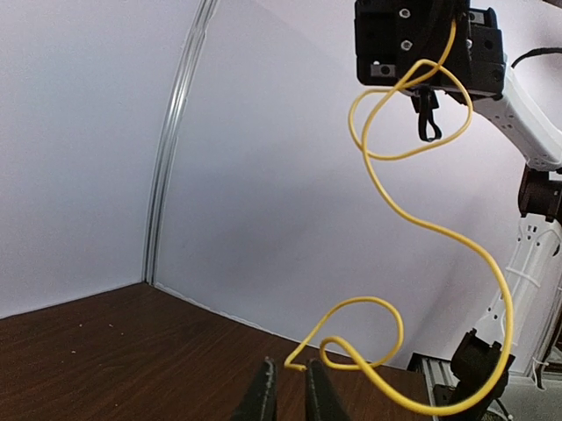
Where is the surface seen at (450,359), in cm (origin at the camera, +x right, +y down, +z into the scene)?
(36.5, 31.4, 54.7)

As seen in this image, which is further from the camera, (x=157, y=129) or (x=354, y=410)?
(x=157, y=129)

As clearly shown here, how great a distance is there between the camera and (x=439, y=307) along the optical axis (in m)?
0.554

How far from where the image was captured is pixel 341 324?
609 mm

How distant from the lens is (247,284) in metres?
0.675

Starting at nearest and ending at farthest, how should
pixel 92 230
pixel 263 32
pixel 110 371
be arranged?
pixel 110 371
pixel 92 230
pixel 263 32

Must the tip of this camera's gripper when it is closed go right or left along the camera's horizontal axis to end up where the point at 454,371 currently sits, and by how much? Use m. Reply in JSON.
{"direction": "right", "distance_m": 0.237}

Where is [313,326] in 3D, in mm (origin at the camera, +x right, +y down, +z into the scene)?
(55, 240, 632)

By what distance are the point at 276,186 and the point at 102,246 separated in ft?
1.420

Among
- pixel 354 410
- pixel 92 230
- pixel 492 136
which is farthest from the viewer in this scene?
pixel 92 230

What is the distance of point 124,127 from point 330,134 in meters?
0.470

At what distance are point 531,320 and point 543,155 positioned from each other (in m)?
0.422

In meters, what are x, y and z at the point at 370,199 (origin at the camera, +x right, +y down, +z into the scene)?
(0.167, -0.041, 0.589)

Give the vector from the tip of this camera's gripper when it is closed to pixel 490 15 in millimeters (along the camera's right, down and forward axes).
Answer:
(137, -193, 43)

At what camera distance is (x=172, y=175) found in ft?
2.425

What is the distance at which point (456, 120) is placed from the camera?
0.525 m

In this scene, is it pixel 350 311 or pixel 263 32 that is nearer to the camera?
pixel 350 311

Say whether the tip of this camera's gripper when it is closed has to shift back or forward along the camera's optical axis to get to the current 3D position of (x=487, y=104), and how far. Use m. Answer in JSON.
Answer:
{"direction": "forward", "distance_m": 0.169}

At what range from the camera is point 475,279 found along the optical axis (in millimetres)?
530

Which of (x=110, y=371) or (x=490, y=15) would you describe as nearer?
(x=490, y=15)

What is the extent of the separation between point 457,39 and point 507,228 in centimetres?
54.3

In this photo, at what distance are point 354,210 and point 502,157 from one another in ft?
1.142

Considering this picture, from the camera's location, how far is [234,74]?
0.678 m

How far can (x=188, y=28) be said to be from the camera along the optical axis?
0.678 meters

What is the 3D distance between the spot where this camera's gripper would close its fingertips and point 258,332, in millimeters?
530

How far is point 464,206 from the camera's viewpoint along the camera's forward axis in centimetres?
53.2

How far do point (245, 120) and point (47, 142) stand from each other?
441 mm
